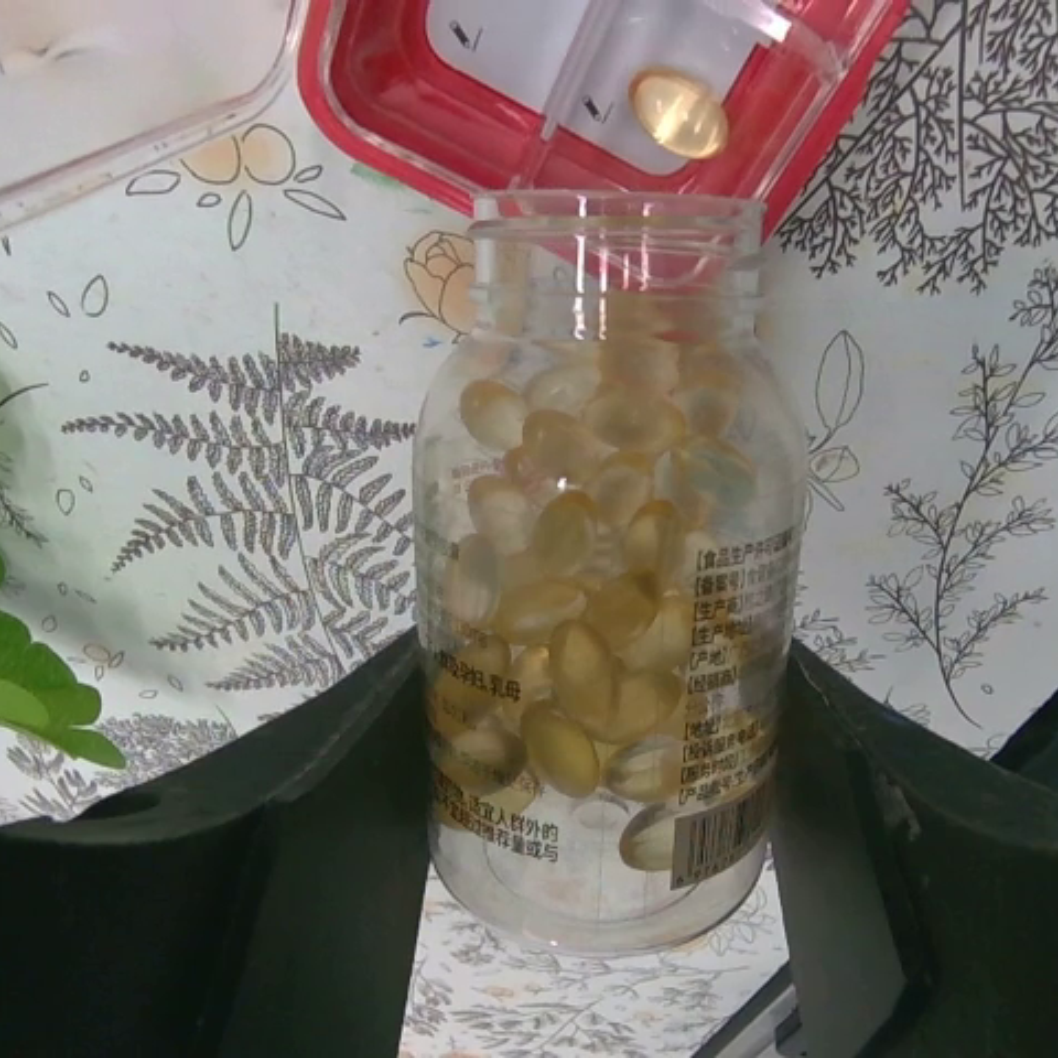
### To grasp the bottle, what opening width is needed? In centimeters, please. A rough figure will do.
5cm.

### To grasp the pill at (x=679, y=111), what opening width is needed? In centimeters, please. A rough figure will do.
1cm.

### Say which is more distant from the camera: the pill at (x=679, y=111) or the bottle.
The pill.

### Need to know how long the bottle is before moving on. In centimeters, please. A rough figure will do.
9cm.

### How far does the pill at (x=679, y=111) sit from the bottle at (x=611, y=446)? In centimeters, please. A rough figure will do.
6cm.

